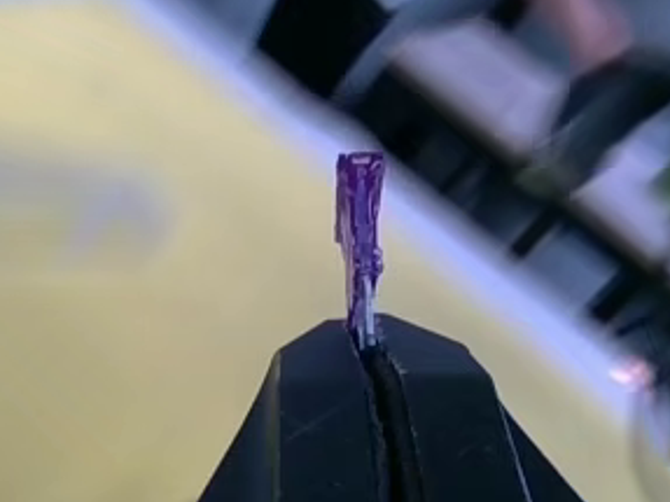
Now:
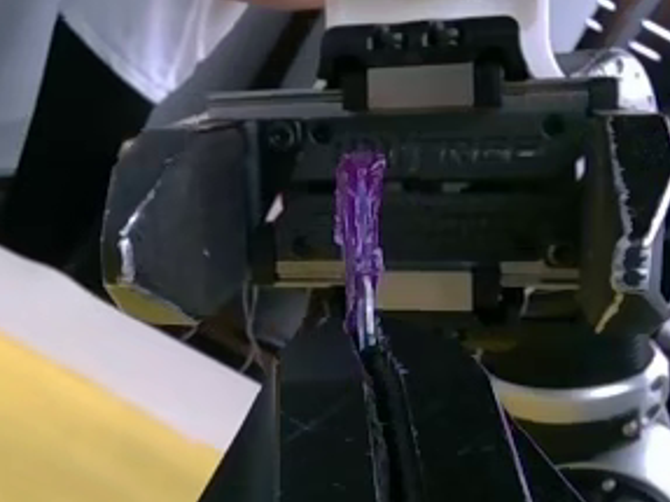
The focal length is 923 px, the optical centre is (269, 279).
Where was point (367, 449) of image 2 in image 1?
on the gripper
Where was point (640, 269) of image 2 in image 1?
moved
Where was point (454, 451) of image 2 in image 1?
on the gripper
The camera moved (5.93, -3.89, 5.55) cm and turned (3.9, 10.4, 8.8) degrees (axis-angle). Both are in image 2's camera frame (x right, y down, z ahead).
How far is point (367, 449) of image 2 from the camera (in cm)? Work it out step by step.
In image 1: it moves with the camera, so can't triangulate
Depth by eye ≈ 6.9 cm
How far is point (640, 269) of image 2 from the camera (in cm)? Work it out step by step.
In image 1: it moved, so can't triangulate
Depth by eye ≈ 11.5 cm
